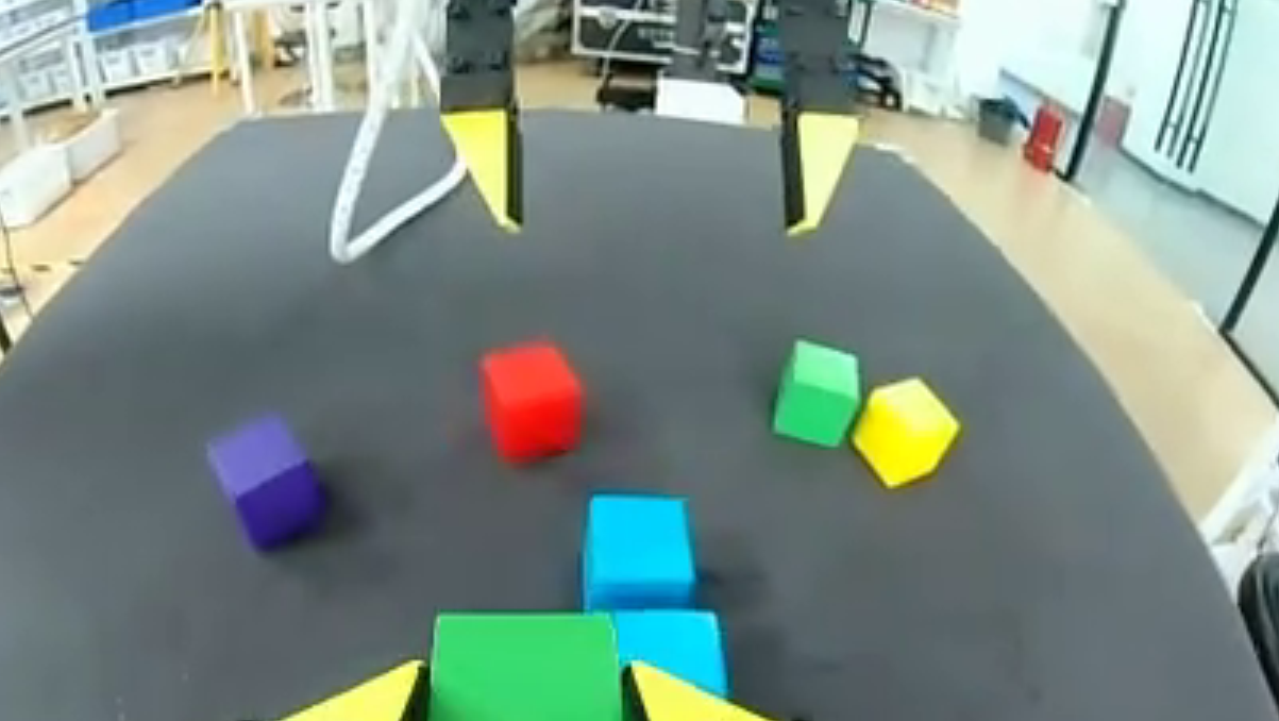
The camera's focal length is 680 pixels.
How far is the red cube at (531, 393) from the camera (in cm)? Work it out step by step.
Physical span: about 4.3 cm
Edge pixels: (519, 345), (546, 454)
Span in pixels = sqrt((546 - 519)^2 + (454 - 345)^2) = 112 px
Depth = focal length * physical span / span in pixels = 680 * 4.3 / 112 = 26.1 cm
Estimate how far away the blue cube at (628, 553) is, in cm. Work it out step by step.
Physical span: about 3.1 cm
Edge pixels: (585, 553), (690, 553)
Span in pixels = 690 - 585 = 105 px
Depth = focal length * physical span / span in pixels = 680 * 3.1 / 105 = 20.1 cm
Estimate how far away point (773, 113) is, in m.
3.170
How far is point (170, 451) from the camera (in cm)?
25.5
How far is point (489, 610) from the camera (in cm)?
21.3
